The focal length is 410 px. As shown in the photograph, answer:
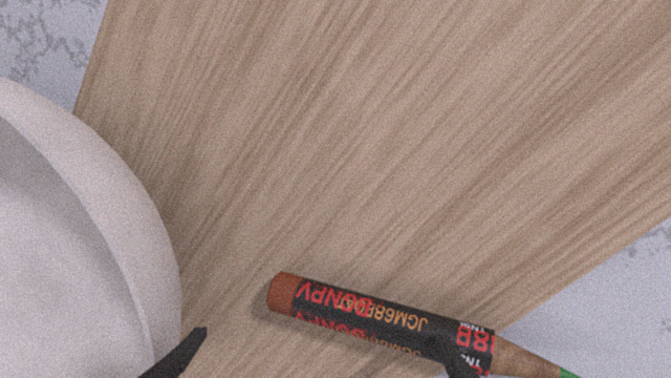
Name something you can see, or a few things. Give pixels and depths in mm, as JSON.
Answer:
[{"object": "bowl", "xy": [68, 257], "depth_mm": 238}, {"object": "marker", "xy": [404, 327], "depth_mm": 161}]

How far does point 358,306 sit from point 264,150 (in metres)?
0.075

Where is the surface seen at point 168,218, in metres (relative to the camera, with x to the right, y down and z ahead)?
(-0.083, 0.015, 0.205)

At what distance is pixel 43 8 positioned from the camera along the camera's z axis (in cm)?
18.8

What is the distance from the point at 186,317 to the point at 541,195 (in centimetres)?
18.9

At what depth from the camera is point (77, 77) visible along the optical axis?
196mm

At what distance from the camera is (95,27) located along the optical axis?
0.182m

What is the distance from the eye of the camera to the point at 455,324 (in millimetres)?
160

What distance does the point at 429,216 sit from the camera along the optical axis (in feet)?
0.519

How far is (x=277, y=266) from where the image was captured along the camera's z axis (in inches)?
7.57

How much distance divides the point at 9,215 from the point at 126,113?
11.4cm

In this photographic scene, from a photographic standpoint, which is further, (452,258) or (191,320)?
(191,320)

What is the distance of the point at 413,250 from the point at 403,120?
2.07 inches

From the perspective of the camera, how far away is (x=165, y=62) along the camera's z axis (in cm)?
17.4

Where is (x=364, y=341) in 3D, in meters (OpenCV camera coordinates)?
(0.013, 0.071, 0.191)

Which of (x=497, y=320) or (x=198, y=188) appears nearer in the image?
(x=497, y=320)

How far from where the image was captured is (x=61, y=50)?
19.3 cm

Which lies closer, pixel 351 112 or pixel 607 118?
pixel 607 118
